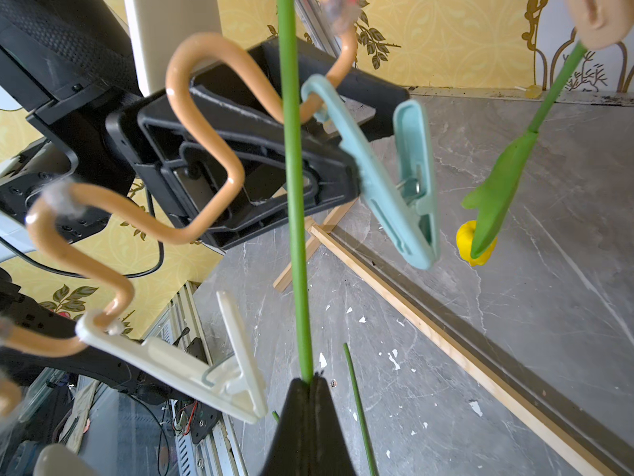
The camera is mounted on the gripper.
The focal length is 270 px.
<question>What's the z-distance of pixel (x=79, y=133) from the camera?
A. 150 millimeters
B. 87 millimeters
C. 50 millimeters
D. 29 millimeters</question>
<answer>A</answer>
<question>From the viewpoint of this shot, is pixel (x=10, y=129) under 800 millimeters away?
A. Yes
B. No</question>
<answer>A</answer>
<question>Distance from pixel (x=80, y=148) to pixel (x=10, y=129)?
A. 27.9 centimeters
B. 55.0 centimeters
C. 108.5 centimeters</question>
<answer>B</answer>
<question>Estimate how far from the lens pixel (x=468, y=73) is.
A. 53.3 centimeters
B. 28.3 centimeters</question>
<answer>A</answer>
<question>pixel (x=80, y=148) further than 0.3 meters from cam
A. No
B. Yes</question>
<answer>A</answer>
